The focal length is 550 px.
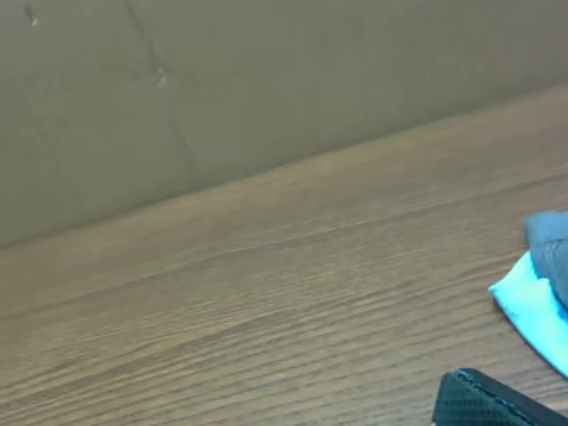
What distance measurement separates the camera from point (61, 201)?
637 millimetres

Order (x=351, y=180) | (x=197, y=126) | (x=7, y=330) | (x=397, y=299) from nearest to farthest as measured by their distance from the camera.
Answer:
(x=397, y=299) < (x=7, y=330) < (x=351, y=180) < (x=197, y=126)

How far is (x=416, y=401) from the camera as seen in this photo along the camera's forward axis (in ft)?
1.052

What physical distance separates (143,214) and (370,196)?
0.857 ft

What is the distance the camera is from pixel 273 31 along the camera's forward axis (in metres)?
0.578

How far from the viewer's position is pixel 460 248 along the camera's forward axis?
0.429 m

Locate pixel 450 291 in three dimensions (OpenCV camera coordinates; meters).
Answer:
(0.107, 0.051, 0.392)

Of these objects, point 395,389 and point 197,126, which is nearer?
point 395,389

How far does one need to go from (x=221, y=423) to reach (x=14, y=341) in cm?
24.4

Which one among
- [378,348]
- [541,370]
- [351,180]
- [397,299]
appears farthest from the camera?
[351,180]

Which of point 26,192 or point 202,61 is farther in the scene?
point 26,192

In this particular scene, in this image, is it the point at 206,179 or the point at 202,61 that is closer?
the point at 202,61

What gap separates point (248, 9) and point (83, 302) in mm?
338

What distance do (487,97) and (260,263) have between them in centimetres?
33.6

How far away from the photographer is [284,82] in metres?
0.606

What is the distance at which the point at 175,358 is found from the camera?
39.6 centimetres

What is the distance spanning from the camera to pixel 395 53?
23.88 inches

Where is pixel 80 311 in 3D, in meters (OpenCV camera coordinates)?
(-0.186, 0.091, 0.483)

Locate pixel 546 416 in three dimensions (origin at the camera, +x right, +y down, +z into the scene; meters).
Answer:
(0.034, 0.027, 0.081)

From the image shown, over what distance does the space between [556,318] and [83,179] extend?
0.494m

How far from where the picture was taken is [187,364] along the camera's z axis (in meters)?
0.390

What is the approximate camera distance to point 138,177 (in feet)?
2.089

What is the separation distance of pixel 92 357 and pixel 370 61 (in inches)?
16.20
